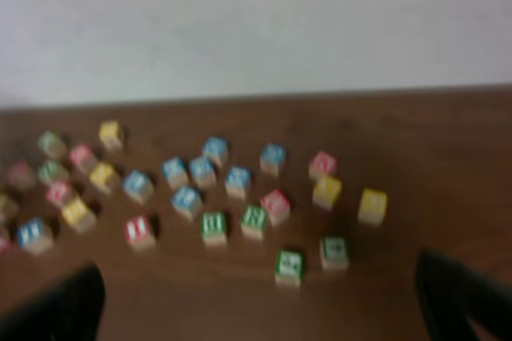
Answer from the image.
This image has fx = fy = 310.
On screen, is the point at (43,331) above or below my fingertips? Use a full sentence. In the image, the point at (43,331) is below the fingertips.
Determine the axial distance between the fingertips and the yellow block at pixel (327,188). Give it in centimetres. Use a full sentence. Counting only the direction the gripper points, the yellow block at pixel (327,188) is ahead of the jaw tips by 30.5 cm.
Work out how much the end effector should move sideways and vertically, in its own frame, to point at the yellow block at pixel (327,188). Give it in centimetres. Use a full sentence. In the end effector's frame, pointing the fingers straight at the yellow block at pixel (327,188) calls for a shift of 10.5 cm to the right and 13.1 cm down.
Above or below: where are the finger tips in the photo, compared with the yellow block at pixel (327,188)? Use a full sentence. The finger tips appear below the yellow block at pixel (327,188) in the photo.
